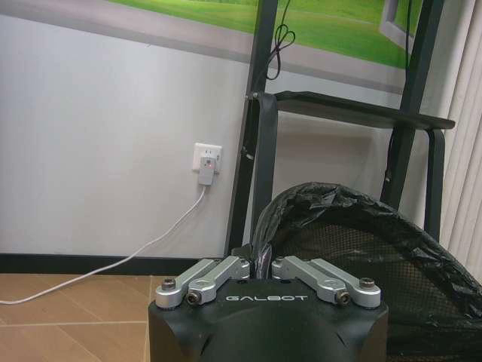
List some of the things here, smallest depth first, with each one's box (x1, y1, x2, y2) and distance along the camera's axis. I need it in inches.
1. black metal stand: [226, 0, 455, 253]; 26.5 in
2. white power adapter: [198, 157, 216, 186]; 35.0 in
3. black cable: [242, 0, 296, 160]; 35.3 in
4. white wall outlet: [192, 143, 222, 173]; 35.5 in
5. black cable: [385, 0, 413, 182]; 37.7 in
6. white vertical blind: [441, 1, 482, 280]; 40.5 in

